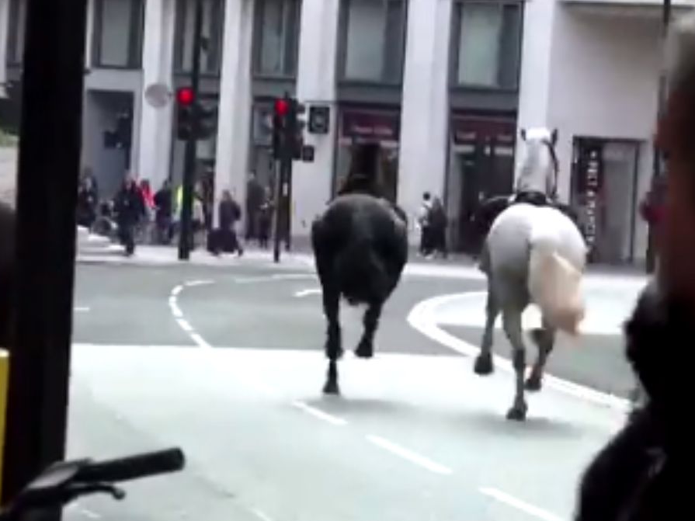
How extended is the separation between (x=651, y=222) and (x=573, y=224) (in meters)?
14.1

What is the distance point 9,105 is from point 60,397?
88.0ft

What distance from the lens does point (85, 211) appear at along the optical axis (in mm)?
51941

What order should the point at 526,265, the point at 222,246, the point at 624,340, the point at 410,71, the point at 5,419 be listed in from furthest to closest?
the point at 410,71 > the point at 222,246 > the point at 526,265 > the point at 5,419 > the point at 624,340

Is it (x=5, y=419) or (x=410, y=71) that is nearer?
(x=5, y=419)

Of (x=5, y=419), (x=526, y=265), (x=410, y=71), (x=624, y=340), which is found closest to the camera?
(x=624, y=340)

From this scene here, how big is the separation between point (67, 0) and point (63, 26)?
55 mm

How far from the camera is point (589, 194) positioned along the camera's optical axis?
57.5 m

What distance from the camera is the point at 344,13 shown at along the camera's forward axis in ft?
199

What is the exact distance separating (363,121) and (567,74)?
217 inches

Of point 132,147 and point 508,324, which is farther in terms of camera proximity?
point 132,147

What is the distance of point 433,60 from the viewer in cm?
5952

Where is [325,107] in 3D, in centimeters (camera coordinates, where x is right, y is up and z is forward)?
(-49, 345, 5387)

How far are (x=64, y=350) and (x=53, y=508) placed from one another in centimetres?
224

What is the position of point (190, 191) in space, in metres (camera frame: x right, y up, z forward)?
(-3.07, 1.35, 46.69)

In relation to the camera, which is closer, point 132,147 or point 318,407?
point 318,407

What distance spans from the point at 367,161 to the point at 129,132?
41.1 m

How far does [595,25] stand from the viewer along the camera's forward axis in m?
59.4

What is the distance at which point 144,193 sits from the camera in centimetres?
5178

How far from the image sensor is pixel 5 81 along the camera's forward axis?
5348 cm

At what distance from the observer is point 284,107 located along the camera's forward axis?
4672 centimetres

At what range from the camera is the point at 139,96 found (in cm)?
6188

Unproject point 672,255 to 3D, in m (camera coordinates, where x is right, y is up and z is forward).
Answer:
(0.32, 0.01, 2.36)
